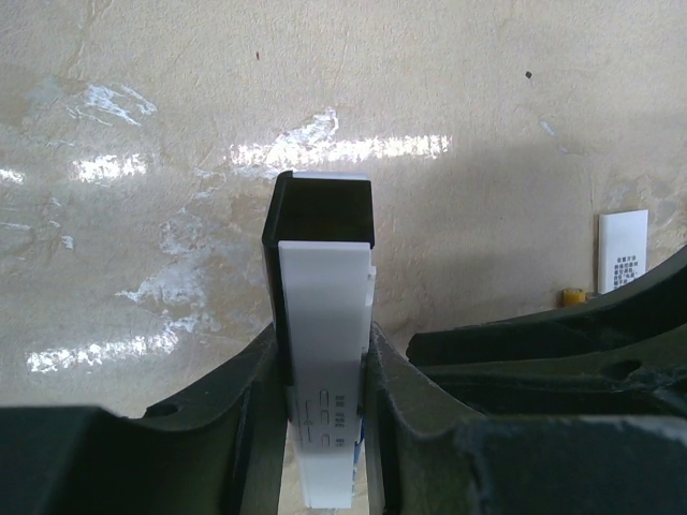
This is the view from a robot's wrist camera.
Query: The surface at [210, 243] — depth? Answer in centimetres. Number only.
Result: 18
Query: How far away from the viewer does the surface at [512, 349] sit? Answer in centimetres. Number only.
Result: 16
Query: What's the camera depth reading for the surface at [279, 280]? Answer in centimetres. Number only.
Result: 9
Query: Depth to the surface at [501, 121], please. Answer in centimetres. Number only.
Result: 20
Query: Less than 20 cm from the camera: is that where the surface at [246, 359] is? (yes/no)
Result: yes
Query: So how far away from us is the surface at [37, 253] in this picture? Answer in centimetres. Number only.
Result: 16
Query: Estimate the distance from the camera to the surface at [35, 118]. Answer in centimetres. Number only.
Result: 16
